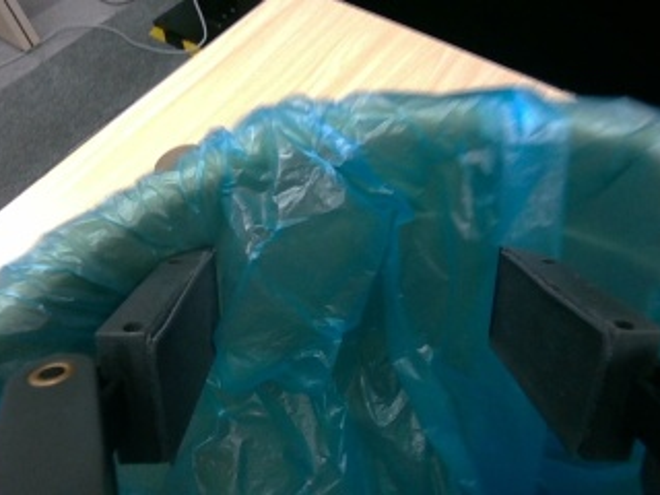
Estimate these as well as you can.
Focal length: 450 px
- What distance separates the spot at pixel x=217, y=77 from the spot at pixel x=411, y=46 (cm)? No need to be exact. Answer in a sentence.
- The straight-line distance between the spot at pixel x=217, y=77 and the spot at pixel x=411, y=46 is 18 cm.
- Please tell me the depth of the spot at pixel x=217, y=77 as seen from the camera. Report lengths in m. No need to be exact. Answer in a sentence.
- The distance from the camera to the spot at pixel x=217, y=77 is 0.40 m.
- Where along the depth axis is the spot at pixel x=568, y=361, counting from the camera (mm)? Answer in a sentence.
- From the lens, the spot at pixel x=568, y=361 is about 76 mm away.
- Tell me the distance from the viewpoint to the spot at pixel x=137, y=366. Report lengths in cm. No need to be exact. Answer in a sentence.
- From the viewpoint of this photo, the spot at pixel x=137, y=366 is 7 cm away.
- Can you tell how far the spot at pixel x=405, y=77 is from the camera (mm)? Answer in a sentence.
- The spot at pixel x=405, y=77 is at a depth of 404 mm.
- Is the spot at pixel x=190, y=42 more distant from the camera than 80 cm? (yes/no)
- Yes.
